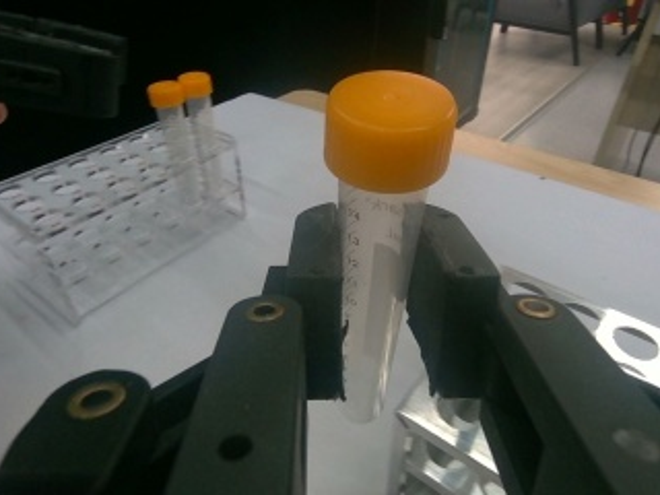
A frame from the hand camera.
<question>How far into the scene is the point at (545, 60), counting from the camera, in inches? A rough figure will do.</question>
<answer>around 121in</answer>
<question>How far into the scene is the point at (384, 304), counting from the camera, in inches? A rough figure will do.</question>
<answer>around 4in</answer>
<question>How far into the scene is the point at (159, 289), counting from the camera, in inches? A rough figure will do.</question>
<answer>around 12in</answer>
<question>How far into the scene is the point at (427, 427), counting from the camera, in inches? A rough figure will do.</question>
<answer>around 6in</answer>
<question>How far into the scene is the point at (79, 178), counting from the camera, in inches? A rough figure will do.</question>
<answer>around 12in</answer>
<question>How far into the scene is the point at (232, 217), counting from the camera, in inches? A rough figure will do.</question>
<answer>around 15in</answer>
